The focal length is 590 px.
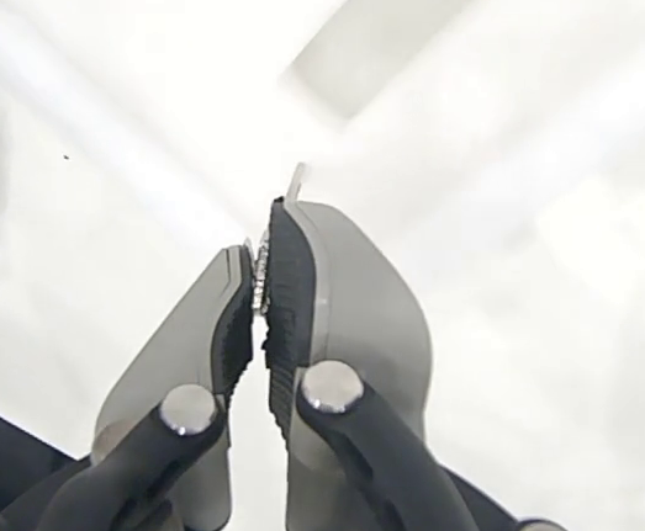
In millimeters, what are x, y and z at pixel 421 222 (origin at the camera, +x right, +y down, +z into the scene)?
(25, -12, 167)

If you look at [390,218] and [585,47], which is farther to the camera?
[390,218]

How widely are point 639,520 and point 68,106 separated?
0.28 meters

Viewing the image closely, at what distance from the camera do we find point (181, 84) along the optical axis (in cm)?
16.1

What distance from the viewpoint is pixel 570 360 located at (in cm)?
22.6

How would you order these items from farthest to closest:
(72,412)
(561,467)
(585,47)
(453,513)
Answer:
(72,412)
(561,467)
(585,47)
(453,513)

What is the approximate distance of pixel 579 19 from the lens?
0.14 meters

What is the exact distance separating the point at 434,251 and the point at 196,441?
10.3cm

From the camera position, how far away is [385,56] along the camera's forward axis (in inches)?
5.94

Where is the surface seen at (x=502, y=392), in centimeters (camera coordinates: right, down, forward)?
(6.9, 5.1, 24.1)

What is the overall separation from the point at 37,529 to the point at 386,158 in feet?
0.40

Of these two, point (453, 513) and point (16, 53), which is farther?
point (16, 53)

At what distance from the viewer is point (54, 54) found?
0.522 feet

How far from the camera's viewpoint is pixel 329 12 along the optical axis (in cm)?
14.7

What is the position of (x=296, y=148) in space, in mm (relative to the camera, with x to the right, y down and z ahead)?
(-10, -33, 167)

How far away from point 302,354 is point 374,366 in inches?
0.49

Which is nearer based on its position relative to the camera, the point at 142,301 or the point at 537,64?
the point at 537,64

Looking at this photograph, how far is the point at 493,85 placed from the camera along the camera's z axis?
14.7cm

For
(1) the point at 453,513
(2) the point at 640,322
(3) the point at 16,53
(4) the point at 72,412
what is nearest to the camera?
(1) the point at 453,513

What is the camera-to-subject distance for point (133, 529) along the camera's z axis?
0.07 meters

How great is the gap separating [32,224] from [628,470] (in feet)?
0.89

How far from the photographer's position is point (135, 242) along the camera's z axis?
0.791 ft

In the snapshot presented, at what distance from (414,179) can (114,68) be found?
9.0cm
